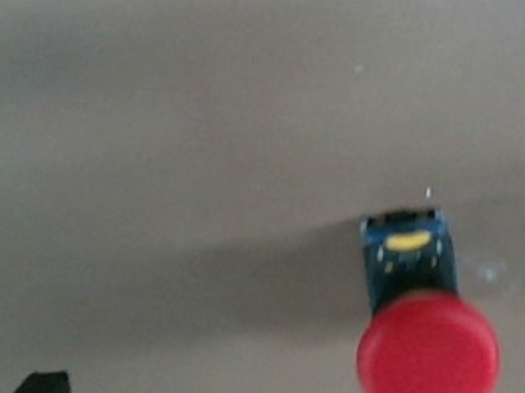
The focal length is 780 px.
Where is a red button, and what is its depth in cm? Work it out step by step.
Location: (425, 353)
Opposite edges: (367, 329), (490, 390)
Span in the image = sqrt((490 - 367)^2 + (390 - 329)^2) = 137 px
Actual span: about 3.8 cm
Distance from the camera = focal length * actual span / span in the image = 780 * 3.8 / 137 = 21.6 cm
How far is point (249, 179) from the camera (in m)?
0.273
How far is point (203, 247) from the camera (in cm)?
27.8
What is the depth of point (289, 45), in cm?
26.4
